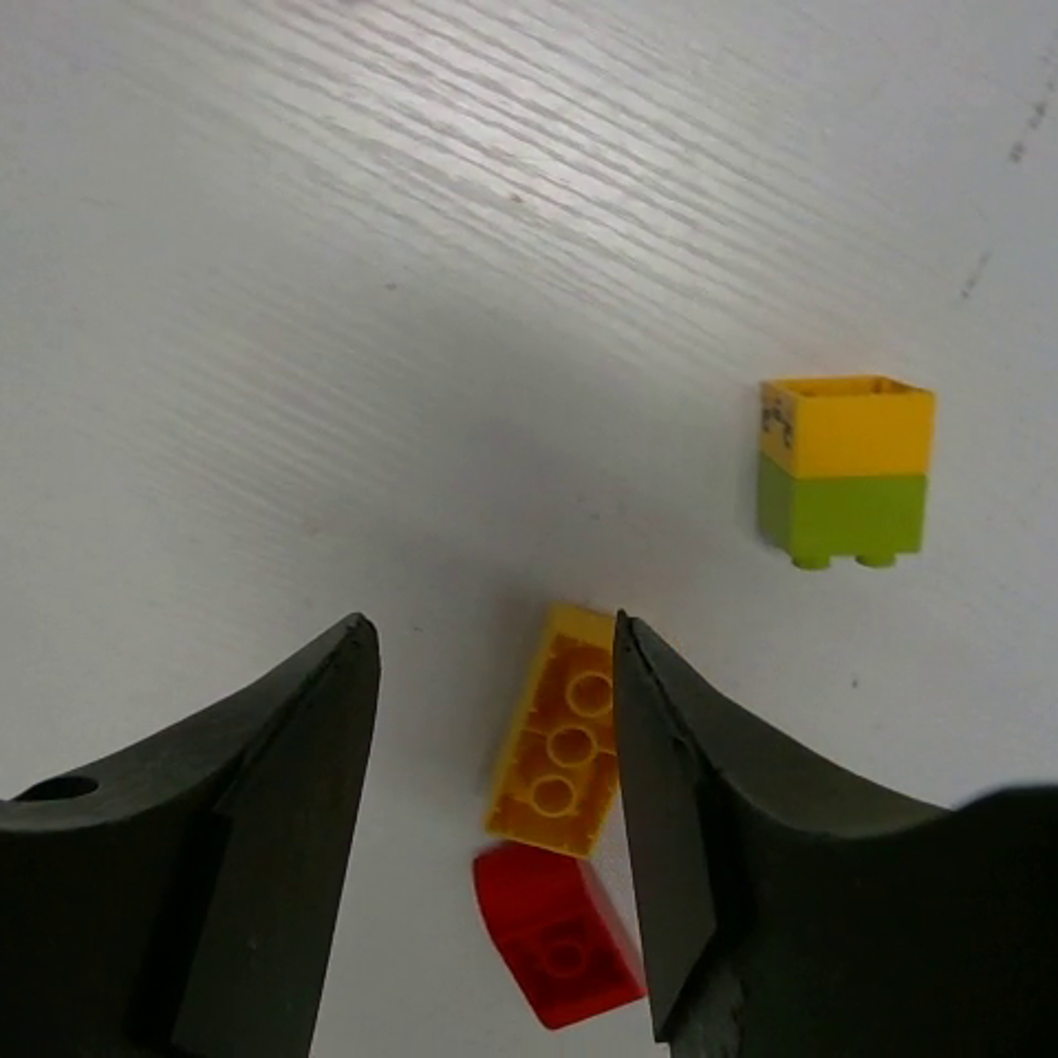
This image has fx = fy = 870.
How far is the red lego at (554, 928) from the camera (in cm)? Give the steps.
Physical span ≈ 3.5 cm
Endpoints: (500, 956), (609, 902)
Apparent span = √((609 - 500)² + (956 - 902)²) = 122 px
Distance = focal length × physical span / apparent span = 870 × 3.5 / 122 = 25.0 cm
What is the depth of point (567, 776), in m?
0.232
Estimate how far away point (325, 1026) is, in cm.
28.4
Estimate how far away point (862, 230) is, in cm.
21.2
